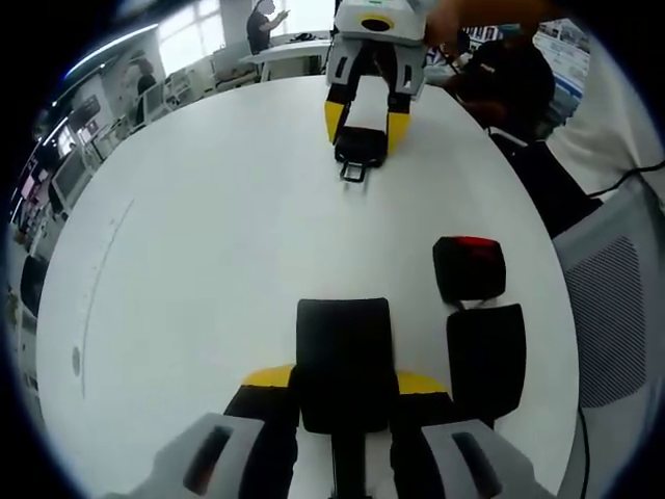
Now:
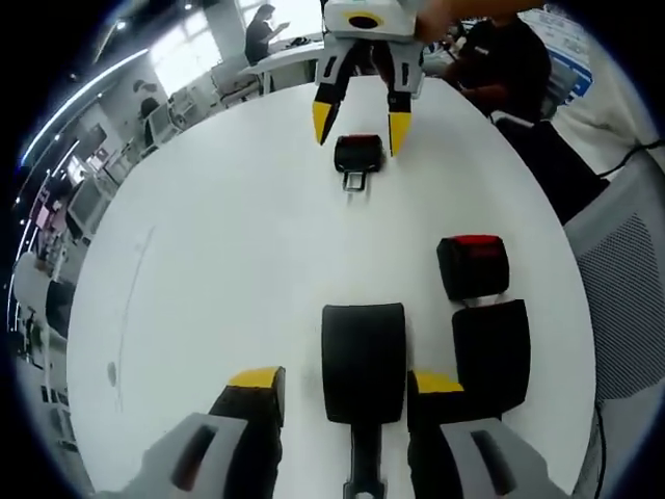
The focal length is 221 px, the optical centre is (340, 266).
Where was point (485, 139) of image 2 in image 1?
[480, 148]
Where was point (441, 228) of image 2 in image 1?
[435, 227]
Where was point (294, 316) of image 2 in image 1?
[278, 308]
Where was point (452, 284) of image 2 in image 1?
[448, 284]
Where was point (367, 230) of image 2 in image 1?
[361, 223]
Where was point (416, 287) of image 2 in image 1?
[408, 285]
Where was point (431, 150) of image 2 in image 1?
[429, 152]
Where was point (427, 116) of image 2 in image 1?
[425, 120]
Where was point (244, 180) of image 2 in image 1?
[234, 162]
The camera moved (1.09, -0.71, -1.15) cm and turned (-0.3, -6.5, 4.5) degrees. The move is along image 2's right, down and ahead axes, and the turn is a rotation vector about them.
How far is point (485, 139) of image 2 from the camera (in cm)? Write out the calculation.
Same point in image 1: (480, 148)
Lens distortion: too large to triangulate
Depth by eye ≈ 23.5 cm
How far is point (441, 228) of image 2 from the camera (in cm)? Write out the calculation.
Same point in image 1: (435, 227)
Lens distortion: too large to triangulate
Depth by eye ≈ 17.7 cm
